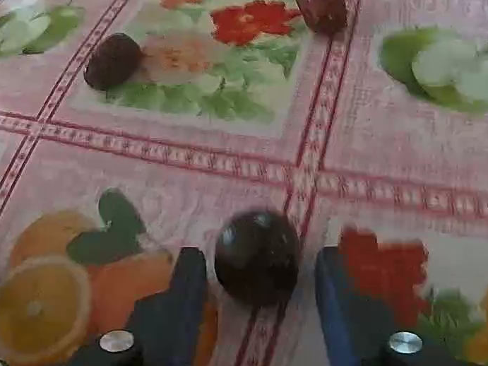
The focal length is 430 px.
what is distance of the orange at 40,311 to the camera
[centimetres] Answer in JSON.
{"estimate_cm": 13.2}
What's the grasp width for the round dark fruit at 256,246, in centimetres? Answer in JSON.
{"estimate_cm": 2.4}
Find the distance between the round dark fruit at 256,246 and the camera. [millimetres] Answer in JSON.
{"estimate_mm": 118}
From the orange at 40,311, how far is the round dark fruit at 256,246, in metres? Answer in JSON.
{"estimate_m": 0.083}
